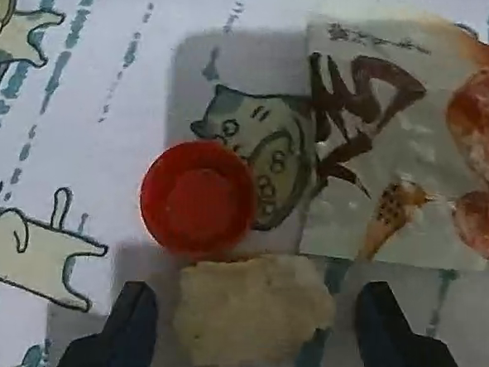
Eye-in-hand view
> the move from the torn snack wrapper seen at (488, 168) to the red bottle cap seen at (196, 193) in camera left/right, up/down, forward/back?
a: 73 mm to the right; 7 mm down; 15 mm forward
b: 73 mm to the left; 7 mm down; 15 mm forward
b: 73 mm to the left; 7 mm down; 15 mm forward
> Suppose the fingers open to 72 mm. Is the red bottle cap seen at (196, 193) too wide to slip between them?
a: No
b: Yes
a: No
